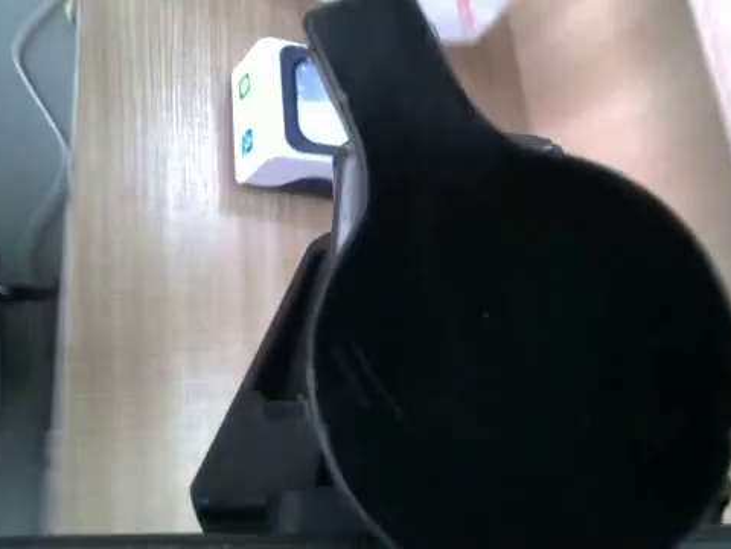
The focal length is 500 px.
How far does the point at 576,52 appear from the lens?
55.2 centimetres

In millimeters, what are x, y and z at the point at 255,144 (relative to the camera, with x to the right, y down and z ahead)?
(-75, -89, 340)

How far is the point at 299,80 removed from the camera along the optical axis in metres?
0.350

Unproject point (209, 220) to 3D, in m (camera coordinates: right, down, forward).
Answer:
(-0.108, -0.038, 0.348)

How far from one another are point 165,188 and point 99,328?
10.1 centimetres

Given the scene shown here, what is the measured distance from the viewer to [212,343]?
0.329 m

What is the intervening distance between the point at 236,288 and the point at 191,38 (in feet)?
0.640

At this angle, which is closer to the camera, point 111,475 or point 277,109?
point 111,475

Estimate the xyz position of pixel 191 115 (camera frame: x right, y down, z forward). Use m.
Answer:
(-0.126, -0.115, 0.360)

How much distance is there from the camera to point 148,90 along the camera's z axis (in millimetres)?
347

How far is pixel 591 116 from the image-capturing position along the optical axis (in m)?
0.530

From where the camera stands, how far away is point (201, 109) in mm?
366

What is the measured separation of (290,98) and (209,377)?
0.637ft

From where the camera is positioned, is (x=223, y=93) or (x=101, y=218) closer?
(x=101, y=218)

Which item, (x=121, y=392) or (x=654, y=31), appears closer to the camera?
(x=121, y=392)

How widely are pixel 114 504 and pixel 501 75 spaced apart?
57.2 cm

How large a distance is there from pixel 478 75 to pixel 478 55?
3.0cm

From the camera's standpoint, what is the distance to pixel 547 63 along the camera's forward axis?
582 millimetres

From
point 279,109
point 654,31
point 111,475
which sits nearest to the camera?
point 111,475

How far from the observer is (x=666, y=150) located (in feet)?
1.496

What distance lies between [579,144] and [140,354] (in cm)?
47.6

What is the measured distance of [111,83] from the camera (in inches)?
13.14

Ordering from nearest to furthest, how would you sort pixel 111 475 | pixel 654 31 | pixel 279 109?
pixel 111 475
pixel 279 109
pixel 654 31
